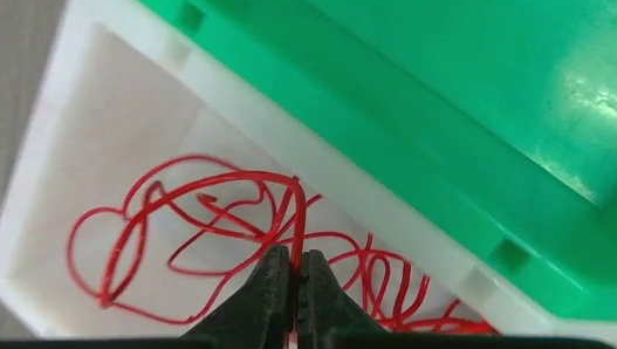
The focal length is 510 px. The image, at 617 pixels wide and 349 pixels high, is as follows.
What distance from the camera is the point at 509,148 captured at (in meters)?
0.17

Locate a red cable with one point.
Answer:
(190, 218)

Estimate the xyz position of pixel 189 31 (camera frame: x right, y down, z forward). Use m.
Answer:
(-0.028, -0.034, 0.121)

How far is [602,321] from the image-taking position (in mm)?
118

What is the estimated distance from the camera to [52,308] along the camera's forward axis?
0.17 m

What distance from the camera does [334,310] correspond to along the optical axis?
9.4 centimetres

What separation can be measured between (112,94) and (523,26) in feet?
0.42

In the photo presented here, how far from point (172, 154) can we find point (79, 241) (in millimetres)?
49

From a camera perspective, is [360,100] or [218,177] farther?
[218,177]

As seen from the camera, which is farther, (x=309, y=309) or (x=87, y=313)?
(x=87, y=313)

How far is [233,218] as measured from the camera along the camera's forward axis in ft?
0.68

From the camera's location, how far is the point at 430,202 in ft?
0.36

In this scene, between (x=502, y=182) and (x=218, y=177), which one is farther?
(x=218, y=177)

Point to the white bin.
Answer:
(25, 228)

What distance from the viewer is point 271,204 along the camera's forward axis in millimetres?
205

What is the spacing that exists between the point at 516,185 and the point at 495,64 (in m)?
0.05

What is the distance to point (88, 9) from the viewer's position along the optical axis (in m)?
0.13

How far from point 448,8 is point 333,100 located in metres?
0.08

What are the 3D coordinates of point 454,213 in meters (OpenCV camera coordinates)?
(0.031, 0.008, 0.108)
